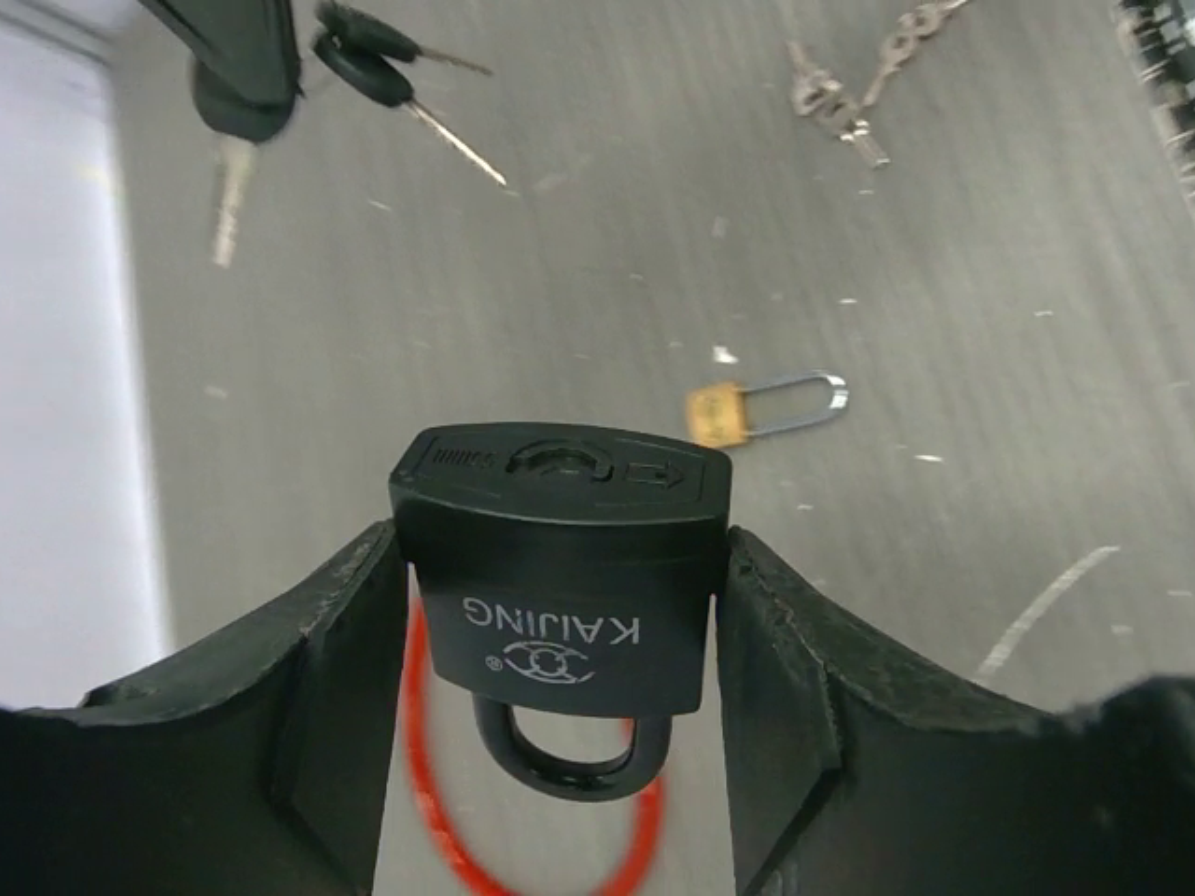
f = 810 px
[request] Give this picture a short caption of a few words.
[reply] Gripper holding a padlock upside down
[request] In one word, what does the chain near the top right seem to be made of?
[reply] Metal
[request] For a 12 centimeters opening, is the black rectangular padlock marked KAIJING at (557, 560) narrow enough? Format: JSON
[reply] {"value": true}
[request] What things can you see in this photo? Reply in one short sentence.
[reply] I can see a black padlock held between two dark gripper fingers, a small brass-coloured padlock, some keys, a metal chain and a red loop on a grey surface.
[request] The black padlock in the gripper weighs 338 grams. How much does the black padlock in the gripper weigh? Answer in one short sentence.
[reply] The black padlock weighs 338 grams.
